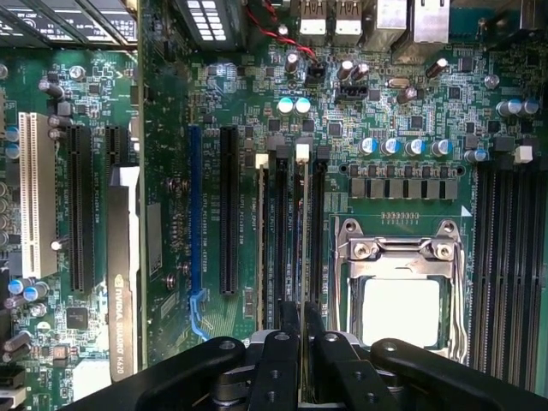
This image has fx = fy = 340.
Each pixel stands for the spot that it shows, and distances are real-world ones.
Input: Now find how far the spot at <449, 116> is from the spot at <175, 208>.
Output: approx 15.5 centimeters
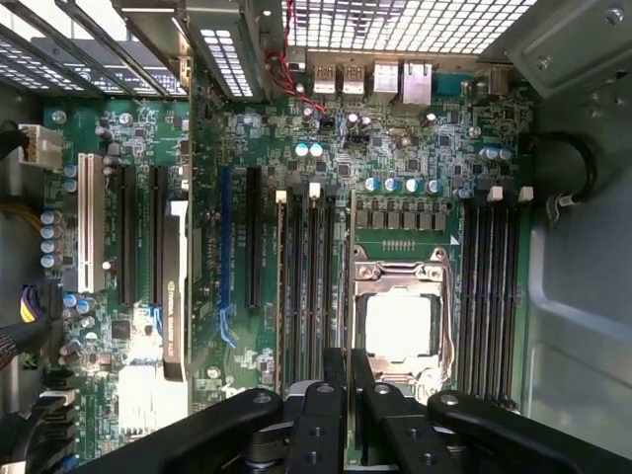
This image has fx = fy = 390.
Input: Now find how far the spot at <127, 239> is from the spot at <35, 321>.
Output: approx 6.7 centimeters
